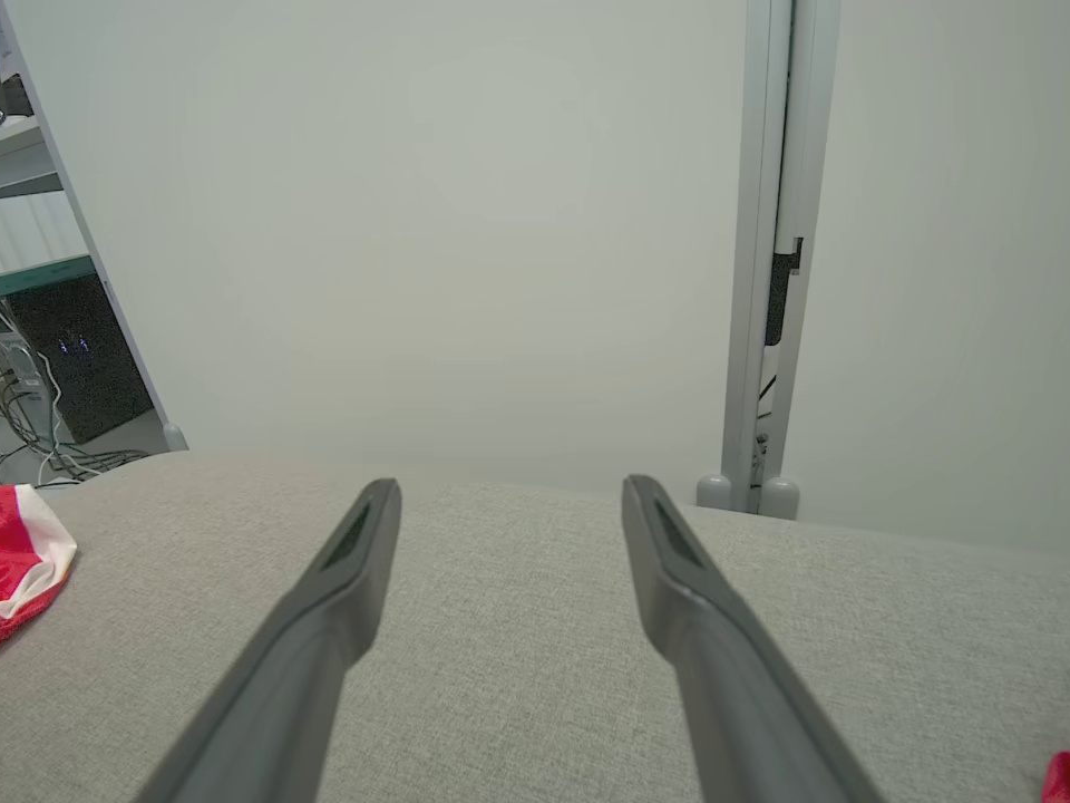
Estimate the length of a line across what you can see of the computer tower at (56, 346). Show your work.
Actual span: about 45.4 cm
Edge pixels: (32, 289), (94, 436)
Span in pixels = sqrt((94 - 32)^2 + (436 - 289)^2) = 160 px
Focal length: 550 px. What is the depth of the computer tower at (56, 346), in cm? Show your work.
Depth = focal length * actual span / span in pixels = 550 * 45.4 / 160 = 156.1 cm
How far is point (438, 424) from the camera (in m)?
0.768
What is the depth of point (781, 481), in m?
0.622
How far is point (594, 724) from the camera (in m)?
0.226
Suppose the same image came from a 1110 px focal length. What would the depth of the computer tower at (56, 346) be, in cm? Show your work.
Depth = focal length * actual span / span in pixels = 1110 * 45.4 / 160 = 315.0 cm
